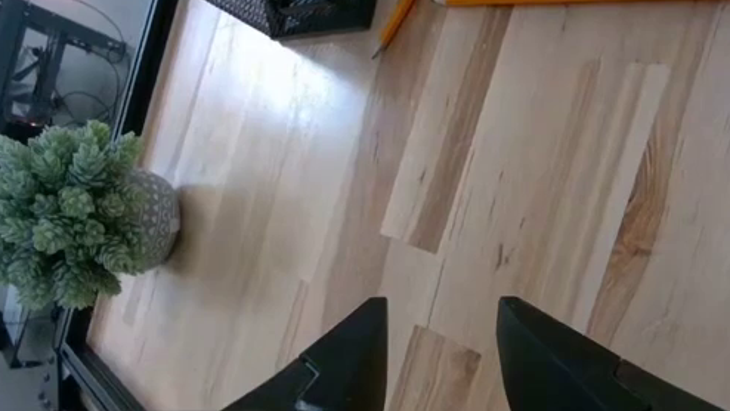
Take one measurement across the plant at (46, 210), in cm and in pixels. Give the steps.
Physical size ≈ 12.8 cm
Opposite edges: (46, 130), (46, 303)
Apparent size = 303 − 130 = 173 px
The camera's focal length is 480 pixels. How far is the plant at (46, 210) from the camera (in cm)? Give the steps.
Distance = focal length × physical size / apparent size = 480 × 12.8 / 173 = 35.5 cm
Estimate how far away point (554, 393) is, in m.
0.075
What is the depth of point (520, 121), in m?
0.242
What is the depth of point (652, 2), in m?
0.211
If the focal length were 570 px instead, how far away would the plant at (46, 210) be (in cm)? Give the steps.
Distance = focal length × physical size / apparent size = 570 × 12.8 / 173 = 42.2 cm
